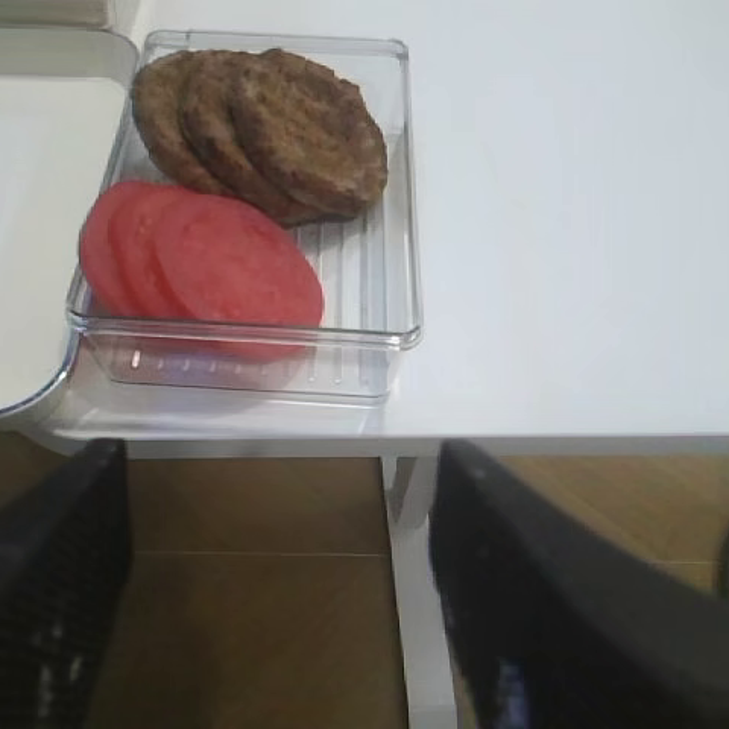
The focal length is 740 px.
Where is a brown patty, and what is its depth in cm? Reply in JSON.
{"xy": [205, 107], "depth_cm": 32.9}
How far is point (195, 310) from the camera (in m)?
0.280
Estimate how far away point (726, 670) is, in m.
0.055
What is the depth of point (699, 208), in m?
0.383
